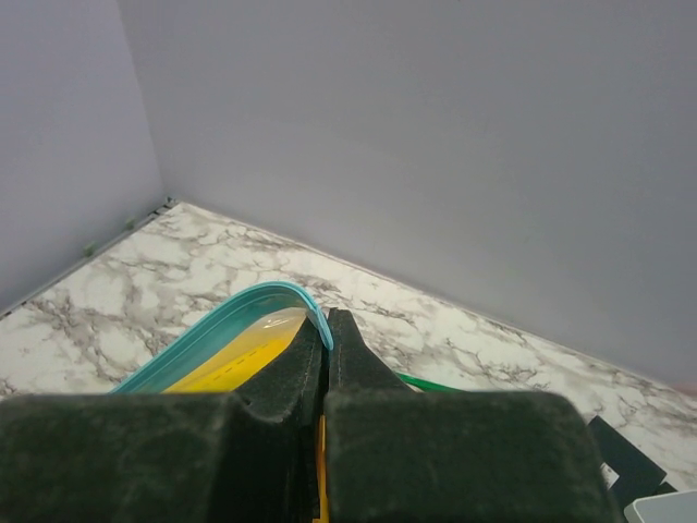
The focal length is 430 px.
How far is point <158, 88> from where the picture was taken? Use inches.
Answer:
31.9 in
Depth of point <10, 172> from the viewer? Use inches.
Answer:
26.3 in
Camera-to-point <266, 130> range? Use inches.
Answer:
29.9 in
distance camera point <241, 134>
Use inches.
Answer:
31.1 in
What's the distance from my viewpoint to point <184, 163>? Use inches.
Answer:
35.6 in
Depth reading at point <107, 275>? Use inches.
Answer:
30.2 in
